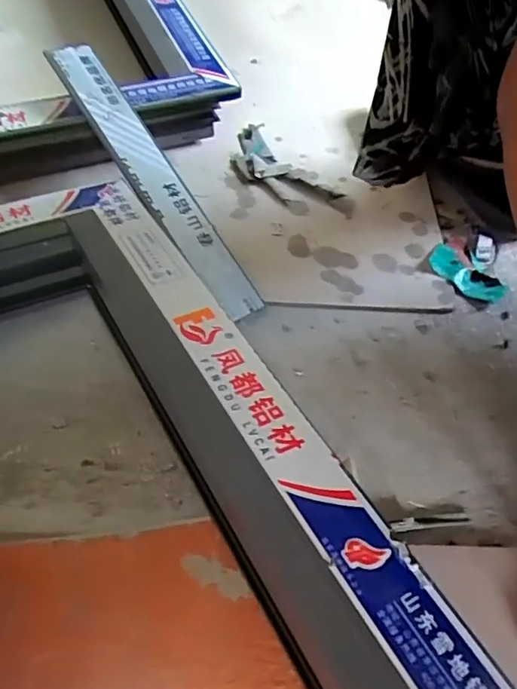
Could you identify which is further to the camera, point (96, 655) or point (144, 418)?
point (144, 418)

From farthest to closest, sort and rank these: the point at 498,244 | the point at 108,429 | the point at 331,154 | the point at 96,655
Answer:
the point at 331,154
the point at 498,244
the point at 108,429
the point at 96,655

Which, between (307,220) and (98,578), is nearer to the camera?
(98,578)

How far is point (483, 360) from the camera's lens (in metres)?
0.502

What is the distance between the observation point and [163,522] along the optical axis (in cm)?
39.7

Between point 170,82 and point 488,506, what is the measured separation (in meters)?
0.495

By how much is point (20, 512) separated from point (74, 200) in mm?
256

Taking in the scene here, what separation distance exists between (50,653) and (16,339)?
0.250 meters

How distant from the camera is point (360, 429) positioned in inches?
17.90

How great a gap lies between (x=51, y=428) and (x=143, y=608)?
0.160 metres

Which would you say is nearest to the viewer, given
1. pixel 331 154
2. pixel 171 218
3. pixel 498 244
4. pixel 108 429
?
pixel 108 429

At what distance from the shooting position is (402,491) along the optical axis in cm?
42.3

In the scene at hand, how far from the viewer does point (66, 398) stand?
449 mm

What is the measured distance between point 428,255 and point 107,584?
42.2cm

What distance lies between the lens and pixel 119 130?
1.695ft

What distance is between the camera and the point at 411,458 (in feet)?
1.449

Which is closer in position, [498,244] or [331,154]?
[498,244]

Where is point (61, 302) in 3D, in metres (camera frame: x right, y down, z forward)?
(-0.175, -0.037, 0.490)

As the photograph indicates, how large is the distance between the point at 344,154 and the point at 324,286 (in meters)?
0.209

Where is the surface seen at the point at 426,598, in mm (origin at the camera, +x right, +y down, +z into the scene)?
(78, 118, 257)

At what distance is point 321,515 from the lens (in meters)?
0.284

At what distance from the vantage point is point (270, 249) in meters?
0.562

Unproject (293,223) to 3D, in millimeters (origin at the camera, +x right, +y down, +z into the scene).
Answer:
(37, -127, 582)
